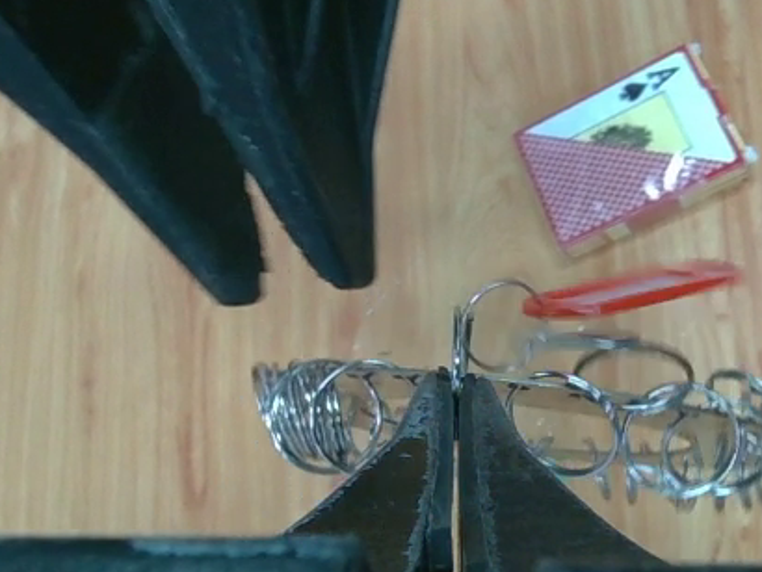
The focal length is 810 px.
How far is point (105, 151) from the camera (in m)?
0.133
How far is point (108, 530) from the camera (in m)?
0.459
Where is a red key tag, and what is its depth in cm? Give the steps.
Location: (623, 292)
Edge pixels: (527, 313), (736, 269)
Apparent span = √((736 − 527)² + (313 − 269)²) = 214 px
Real span ≈ 9.7 cm
Depth = focal length × real span / apparent span = 810 × 9.7 / 214 = 36.7 cm
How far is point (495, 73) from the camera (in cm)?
42.1
